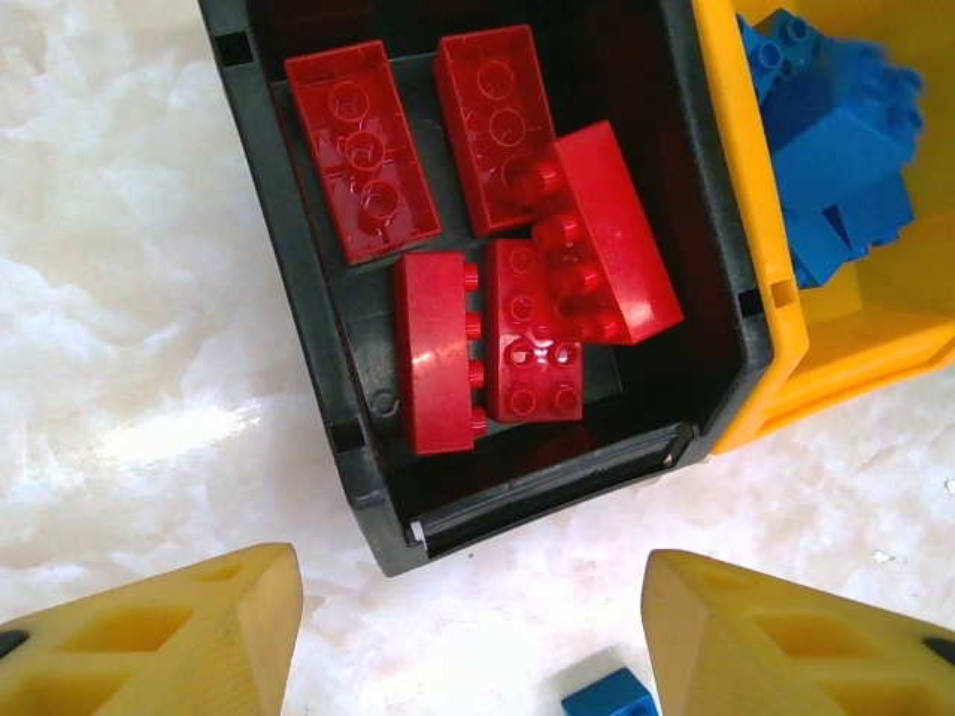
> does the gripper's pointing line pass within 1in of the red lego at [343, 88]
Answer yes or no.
no
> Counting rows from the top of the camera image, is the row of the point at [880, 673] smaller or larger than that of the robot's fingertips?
larger
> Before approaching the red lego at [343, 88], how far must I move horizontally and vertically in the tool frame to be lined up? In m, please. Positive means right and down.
[-0.041, -0.069]
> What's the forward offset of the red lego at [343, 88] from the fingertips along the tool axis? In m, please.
0.135
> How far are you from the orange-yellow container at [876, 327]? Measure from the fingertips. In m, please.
0.217
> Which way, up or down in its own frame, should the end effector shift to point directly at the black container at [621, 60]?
up
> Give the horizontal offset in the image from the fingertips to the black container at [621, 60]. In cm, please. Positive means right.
4.4
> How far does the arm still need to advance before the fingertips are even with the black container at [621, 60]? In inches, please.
5.0
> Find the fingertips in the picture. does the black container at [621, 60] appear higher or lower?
higher
